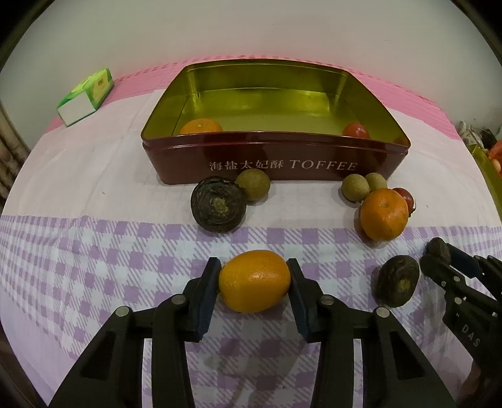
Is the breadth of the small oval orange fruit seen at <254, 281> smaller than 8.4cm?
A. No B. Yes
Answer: B.
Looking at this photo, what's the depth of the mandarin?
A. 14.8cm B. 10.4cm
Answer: A.
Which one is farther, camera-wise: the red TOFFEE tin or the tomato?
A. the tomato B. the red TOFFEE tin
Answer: A.
